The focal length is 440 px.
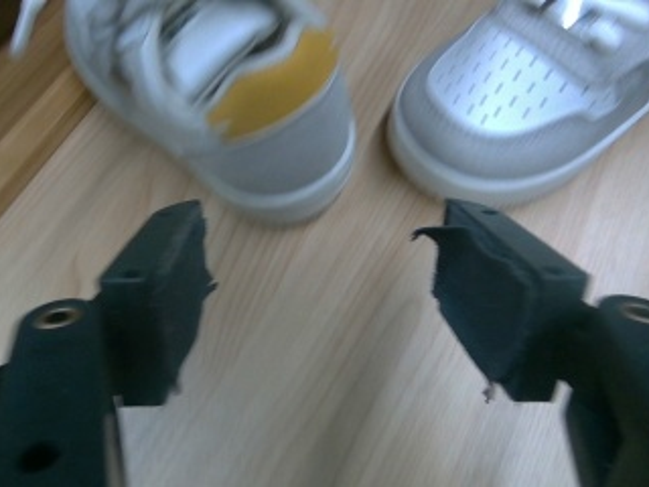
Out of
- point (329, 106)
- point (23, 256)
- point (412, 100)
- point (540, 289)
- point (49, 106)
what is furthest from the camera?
point (49, 106)

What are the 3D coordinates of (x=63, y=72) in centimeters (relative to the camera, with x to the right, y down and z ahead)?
(-13.6, -9.0, 21.9)

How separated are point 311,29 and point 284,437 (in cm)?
13.1

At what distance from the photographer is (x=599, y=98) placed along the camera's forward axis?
0.475 ft

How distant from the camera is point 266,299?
0.17 meters

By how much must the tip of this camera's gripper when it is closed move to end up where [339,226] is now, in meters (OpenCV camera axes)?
(0.009, -0.002, 0.069)

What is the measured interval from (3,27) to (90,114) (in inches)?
3.88

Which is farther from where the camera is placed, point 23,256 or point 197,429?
point 23,256

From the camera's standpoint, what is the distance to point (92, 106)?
212 millimetres

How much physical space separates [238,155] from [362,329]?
75 millimetres

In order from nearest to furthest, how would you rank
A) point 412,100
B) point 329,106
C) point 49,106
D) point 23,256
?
point 329,106 → point 412,100 → point 23,256 → point 49,106

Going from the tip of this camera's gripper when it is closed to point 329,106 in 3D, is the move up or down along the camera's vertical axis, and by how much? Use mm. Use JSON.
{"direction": "up", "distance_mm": 39}

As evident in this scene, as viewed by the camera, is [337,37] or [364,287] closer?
[364,287]

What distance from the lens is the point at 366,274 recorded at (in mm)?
168

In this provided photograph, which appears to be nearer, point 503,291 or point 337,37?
point 503,291

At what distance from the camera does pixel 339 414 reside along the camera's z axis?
0.15 m

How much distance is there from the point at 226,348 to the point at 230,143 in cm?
7.5

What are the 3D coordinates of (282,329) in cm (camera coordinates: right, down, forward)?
(-1.6, 3.2, 16.2)

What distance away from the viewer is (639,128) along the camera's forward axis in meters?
0.18

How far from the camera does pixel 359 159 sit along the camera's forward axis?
7.42 inches

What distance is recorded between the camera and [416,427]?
147 mm

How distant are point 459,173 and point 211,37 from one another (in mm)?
92

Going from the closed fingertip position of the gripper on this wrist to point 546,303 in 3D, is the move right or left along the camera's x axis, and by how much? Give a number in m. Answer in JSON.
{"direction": "right", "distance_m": 0.041}

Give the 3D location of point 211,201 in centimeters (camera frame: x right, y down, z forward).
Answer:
(-4.8, -1.8, 18.6)

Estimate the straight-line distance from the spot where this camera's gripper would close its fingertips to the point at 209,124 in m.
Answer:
0.05

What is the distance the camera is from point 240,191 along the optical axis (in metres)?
0.16

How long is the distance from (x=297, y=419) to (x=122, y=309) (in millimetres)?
94
